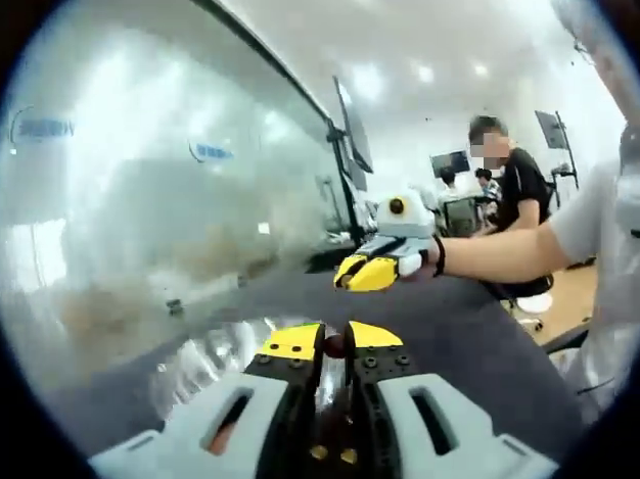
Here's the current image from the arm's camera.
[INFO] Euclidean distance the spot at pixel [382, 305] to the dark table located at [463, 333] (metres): 0.232
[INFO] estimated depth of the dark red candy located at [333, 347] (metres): 0.111
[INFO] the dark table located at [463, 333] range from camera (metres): 0.268
